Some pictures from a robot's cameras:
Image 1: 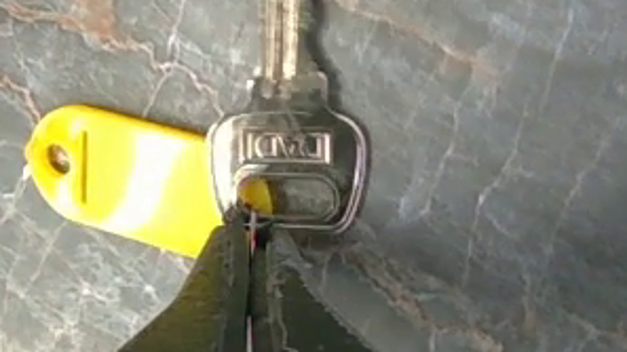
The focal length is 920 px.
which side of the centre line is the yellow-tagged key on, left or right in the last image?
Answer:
left
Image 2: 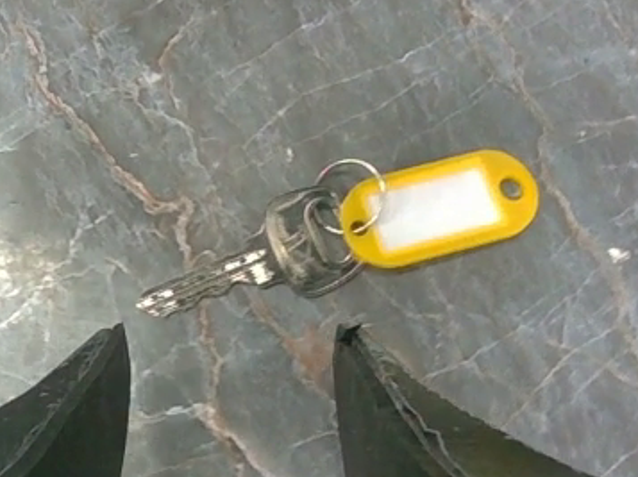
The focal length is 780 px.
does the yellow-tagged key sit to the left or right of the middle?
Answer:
right
